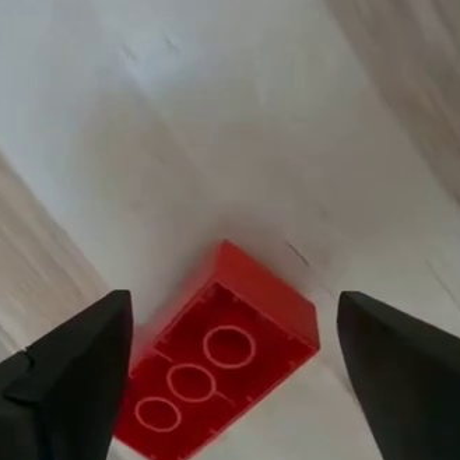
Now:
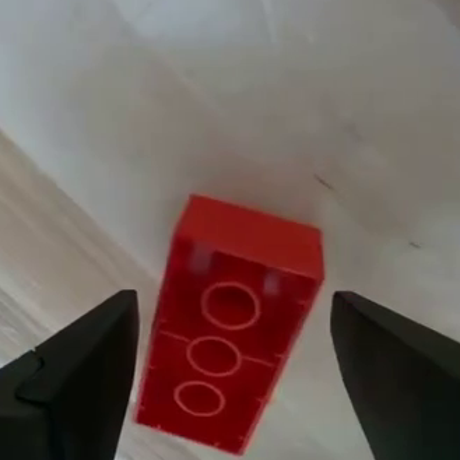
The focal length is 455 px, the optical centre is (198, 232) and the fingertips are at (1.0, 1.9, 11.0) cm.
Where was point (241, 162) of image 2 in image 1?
[227, 226]
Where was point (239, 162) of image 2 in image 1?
[225, 226]
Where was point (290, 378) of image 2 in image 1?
[244, 420]
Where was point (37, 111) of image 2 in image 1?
[49, 154]
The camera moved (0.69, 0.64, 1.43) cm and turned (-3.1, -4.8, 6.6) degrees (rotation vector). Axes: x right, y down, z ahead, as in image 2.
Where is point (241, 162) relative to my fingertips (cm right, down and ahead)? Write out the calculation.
Match in image 1: (227, 226)
Lens distortion: small
Without the rotation = (227, 226) rotated by (3.1, 4.8, -6.6) degrees = (263, 196)
Shift in y = 196 − 162 = 34 px
Pixels from centre = 196 − 232 = -36 px
Depth = (focal length × move down − pixels from centre × move ahead) / shift = (455 × 0.64 − (-36) × 1.43) / 34 = (291.2 − (-51.48)) / 34 = 342.68 / 34 = 10.1 cm
Right of the camera = (x − centre x) × depth / focal length = (241 − 198) × 10.1 / 455 = 1.0 cm
Down from the camera = (y − centre y) × depth / focal length = (162 − 232) × 10.1 / 455 = -1.6 cm
From the fingertips = (right, down, depth) − fingertips = (1.0, -1.6, 10.1) − (1.0, 1.9, 11.0) = (0.0, -3.5, -0.9) cm
Between the fingers? no
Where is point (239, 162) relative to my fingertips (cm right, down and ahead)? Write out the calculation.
Match in image 1: (225, 226)
Lens distortion: small
Without the rotation = (225, 226) rotated by (3.1, 4.8, -6.6) degrees = (261, 196)
Shift in y = 196 − 162 = 34 px
Pixels from centre = 196 − 232 = -36 px
Depth = (focal length × move down − pixels from centre × move ahead) / shift = (455 × 0.64 − (-36) × 1.43) / 34 = (291.2 − (-51.48)) / 34 = 342.68 / 34 = 10.1 cm
Right of the camera = (x − centre x) × depth / focal length = (239 − 198) × 10.1 / 455 = 0.9 cm
Down from the camera = (y − centre y) × depth / focal length = (162 − 232) × 10.1 / 455 = -1.6 cm
From the fingertips = (right, down, depth) − fingertips = (0.9, -1.6, 10.1) − (1.0, 1.9, 11.0) = (-0.1, -3.5, -0.9) cm
Between the fingers? no
